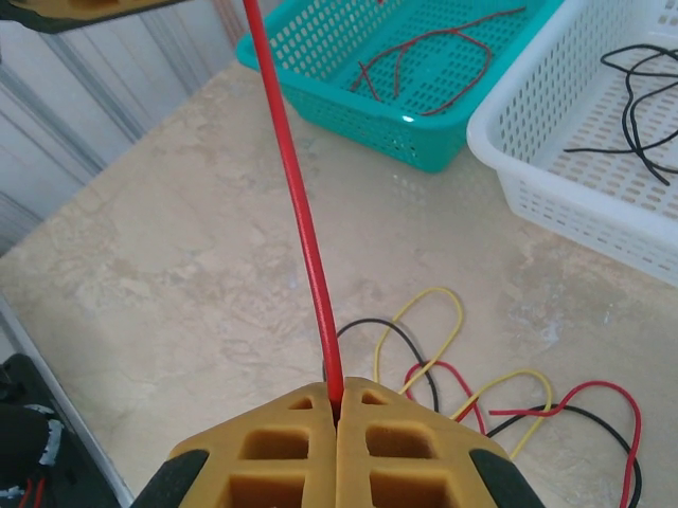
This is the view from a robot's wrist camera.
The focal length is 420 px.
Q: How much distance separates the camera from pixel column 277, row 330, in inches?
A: Roughly 14.7 in
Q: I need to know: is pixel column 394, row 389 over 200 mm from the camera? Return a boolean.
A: True
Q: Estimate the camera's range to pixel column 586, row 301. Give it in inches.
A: Roughly 12.8 in
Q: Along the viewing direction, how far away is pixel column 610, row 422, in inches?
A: Roughly 11.1 in
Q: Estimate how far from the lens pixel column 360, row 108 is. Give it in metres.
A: Roughly 0.340 m
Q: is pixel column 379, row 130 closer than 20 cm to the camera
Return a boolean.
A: False
